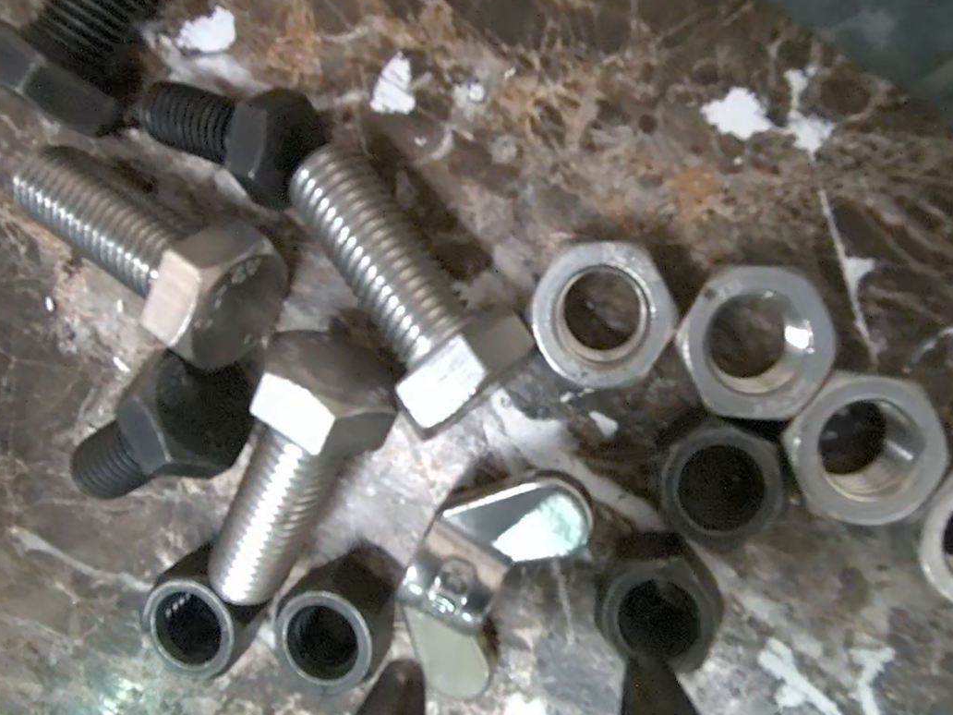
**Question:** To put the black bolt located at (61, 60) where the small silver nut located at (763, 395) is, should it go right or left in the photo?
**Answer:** right

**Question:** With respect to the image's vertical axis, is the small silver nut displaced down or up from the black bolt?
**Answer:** down

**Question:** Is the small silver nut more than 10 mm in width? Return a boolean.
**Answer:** true

